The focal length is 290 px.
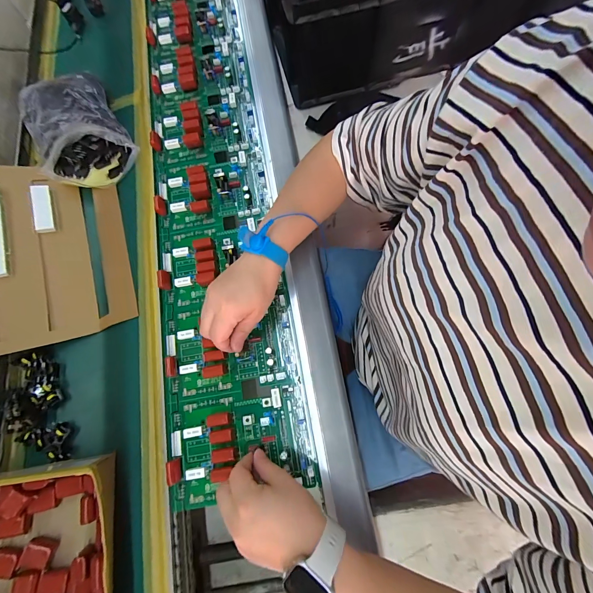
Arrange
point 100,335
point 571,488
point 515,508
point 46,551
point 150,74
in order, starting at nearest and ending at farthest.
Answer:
point 571,488 → point 515,508 → point 46,551 → point 100,335 → point 150,74

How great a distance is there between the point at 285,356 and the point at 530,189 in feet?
0.96

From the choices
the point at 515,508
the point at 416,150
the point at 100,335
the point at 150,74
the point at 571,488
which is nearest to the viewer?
the point at 571,488

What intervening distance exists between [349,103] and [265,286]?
65.6 centimetres

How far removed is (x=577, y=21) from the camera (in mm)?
179

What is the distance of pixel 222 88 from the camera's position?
19.57 inches

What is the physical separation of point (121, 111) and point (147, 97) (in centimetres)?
5.0

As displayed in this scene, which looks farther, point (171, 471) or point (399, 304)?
point (171, 471)

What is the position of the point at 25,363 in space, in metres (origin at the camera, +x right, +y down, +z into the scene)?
(-0.354, 0.088, 0.382)

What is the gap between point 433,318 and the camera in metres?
0.25

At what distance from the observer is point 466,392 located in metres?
0.22

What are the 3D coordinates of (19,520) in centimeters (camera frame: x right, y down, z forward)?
(-29.2, 23.6, 30.9)

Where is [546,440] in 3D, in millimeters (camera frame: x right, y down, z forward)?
(153, 88, 179)

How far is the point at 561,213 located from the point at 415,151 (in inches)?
5.56

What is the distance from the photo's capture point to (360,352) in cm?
46.4

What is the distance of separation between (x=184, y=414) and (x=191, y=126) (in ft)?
1.41

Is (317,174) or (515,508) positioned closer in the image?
(515,508)

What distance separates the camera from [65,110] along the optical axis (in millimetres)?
425

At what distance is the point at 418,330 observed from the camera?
0.854 ft

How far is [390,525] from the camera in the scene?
1.656ft

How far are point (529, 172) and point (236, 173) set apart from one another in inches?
14.81

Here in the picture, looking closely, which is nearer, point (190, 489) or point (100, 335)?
point (190, 489)

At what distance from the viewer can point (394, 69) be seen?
72.4 centimetres
